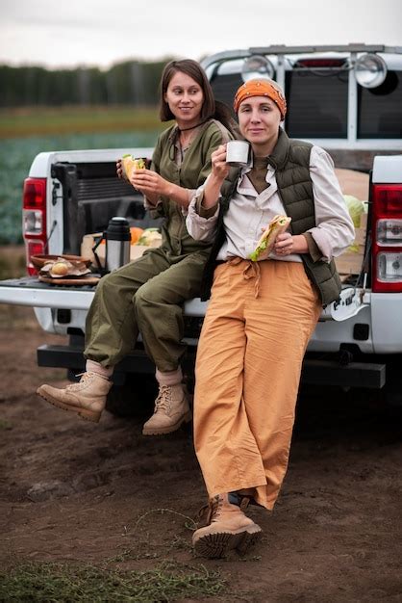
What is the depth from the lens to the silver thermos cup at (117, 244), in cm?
527.3
